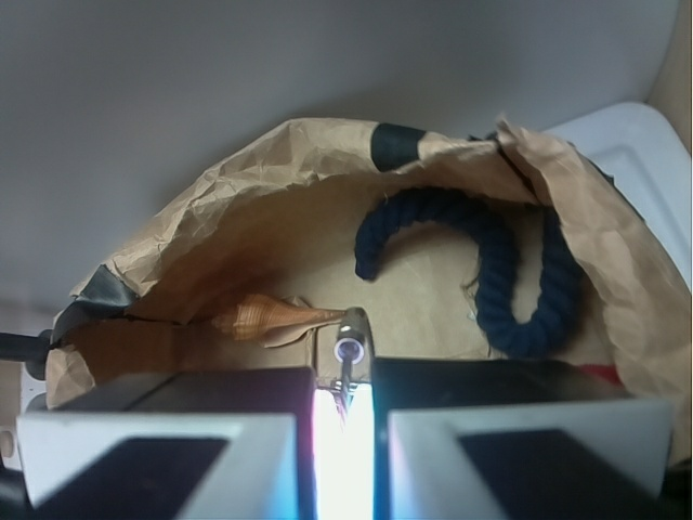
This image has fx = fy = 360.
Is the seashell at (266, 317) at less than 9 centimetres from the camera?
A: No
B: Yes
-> A
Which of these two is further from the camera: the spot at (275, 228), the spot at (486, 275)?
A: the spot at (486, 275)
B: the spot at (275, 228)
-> B
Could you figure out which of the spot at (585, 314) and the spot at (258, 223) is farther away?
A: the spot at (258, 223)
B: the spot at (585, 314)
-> A
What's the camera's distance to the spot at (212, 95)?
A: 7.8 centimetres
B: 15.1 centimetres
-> B
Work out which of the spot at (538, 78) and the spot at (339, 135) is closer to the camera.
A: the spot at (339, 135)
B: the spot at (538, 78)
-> A
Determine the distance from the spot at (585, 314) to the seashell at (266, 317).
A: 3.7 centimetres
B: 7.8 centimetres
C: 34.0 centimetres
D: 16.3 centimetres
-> D
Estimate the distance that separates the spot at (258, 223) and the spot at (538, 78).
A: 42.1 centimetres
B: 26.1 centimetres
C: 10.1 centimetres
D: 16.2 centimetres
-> D
